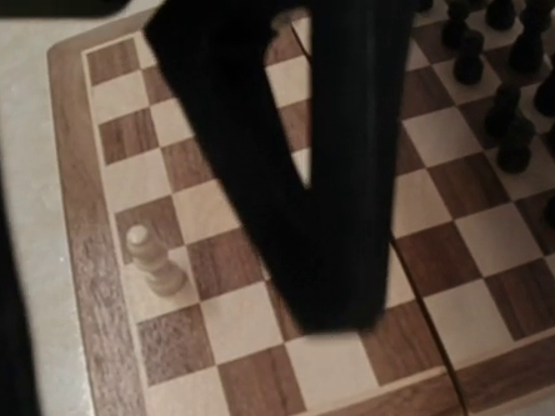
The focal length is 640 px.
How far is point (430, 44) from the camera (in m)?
0.326
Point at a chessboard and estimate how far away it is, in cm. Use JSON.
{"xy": [209, 382], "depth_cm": 25.9}
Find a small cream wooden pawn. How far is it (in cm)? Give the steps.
Pixel: (164, 274)
Opposite edges: (140, 270), (166, 249)
Apparent size = √((166 - 140)² + (270 - 249)²) = 33 px
Actual size ≈ 1.4 cm
Depth = focal length × actual size / apparent size = 640 × 1.4 / 33 = 27.2 cm
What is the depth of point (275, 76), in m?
0.330
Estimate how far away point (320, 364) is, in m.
0.255
